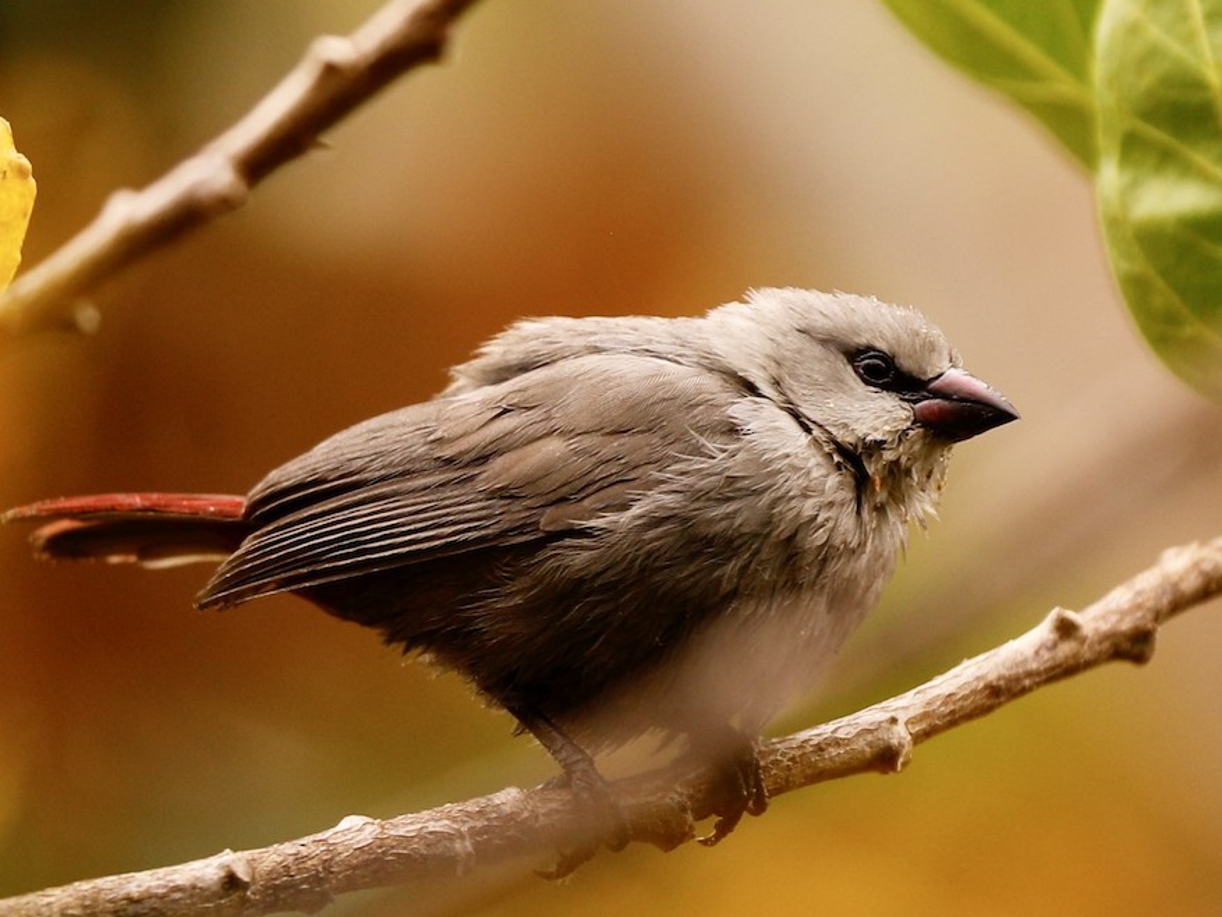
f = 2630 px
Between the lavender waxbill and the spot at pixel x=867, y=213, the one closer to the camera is the lavender waxbill.
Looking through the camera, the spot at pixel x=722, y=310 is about 24.2 cm away.
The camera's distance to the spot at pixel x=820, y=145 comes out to 28.8 cm.
